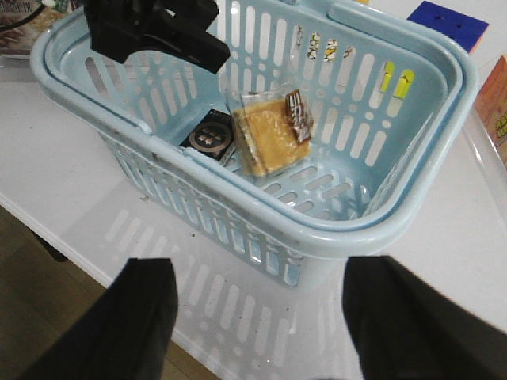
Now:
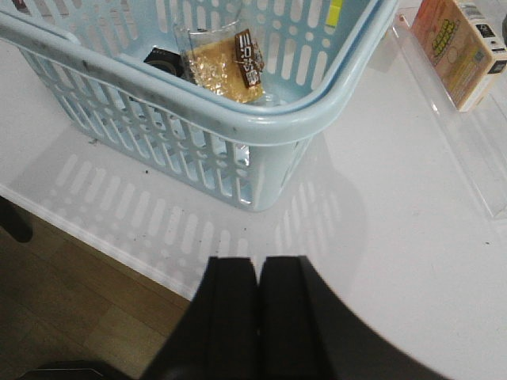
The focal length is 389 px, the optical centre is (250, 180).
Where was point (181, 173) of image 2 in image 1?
[228, 244]
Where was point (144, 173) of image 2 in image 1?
[190, 236]
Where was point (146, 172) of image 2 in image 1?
[193, 235]
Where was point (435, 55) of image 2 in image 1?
[498, 135]
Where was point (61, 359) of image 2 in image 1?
out of view
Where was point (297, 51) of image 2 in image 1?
[354, 127]
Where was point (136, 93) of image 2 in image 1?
[200, 189]
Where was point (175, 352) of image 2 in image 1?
on the gripper
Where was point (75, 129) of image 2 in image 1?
[128, 183]
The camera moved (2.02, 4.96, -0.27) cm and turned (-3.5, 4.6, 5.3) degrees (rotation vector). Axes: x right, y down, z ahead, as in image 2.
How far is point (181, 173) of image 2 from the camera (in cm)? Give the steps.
Match in image 1: (228, 244)
Lens distortion: small
Corrected for the turn = (228, 244) rotated by (3.5, -4.6, -5.3) degrees = (202, 223)
Parallax in y = 223 - 173 = 50 px
Pixels from centre = 223 - 180 = 43 px
Depth = (focal length * move down - pixels from centre * move ahead) / parallax = (389 * 4.96 - 43 * (-0.27)) / 50 = (1929.44 - (-11.61)) / 50 = 1941.05 / 50 = 38.8 cm
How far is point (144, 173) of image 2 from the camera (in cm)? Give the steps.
Match in image 1: (190, 236)
Lens distortion: small
Corrected for the turn = (190, 236) rotated by (3.5, -4.6, -5.3) degrees = (163, 219)
Parallax in y = 219 - 173 = 46 px
Pixels from centre = 219 - 180 = 39 px
Depth = (focal length * move down - pixels from centre * move ahead) / parallax = (389 * 4.96 - 39 * (-0.27)) / 46 = (1929.44 - (-10.53)) / 46 = 1939.97 / 46 = 42.2 cm
